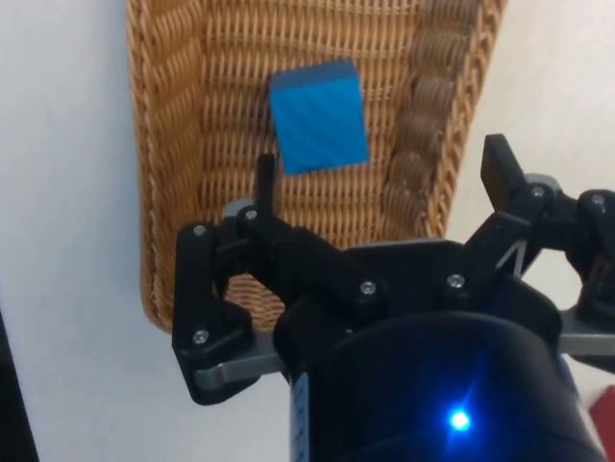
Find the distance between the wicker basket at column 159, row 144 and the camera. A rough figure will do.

~335 mm

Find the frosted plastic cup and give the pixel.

No frosted plastic cup in view

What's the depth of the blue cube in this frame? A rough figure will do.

~322 mm

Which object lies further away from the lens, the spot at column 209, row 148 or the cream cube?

Not in view

